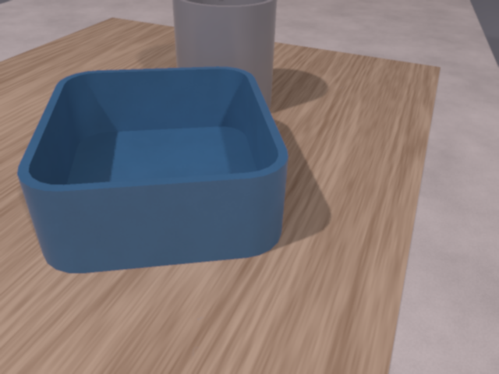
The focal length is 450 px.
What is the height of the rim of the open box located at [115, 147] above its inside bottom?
42 mm.
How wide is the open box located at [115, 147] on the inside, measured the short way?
110 mm.
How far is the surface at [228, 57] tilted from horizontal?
90°.
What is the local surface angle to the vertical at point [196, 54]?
0°.
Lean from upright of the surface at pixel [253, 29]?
0°.
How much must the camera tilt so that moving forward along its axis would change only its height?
55°.
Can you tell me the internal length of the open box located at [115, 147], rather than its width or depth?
124 mm.
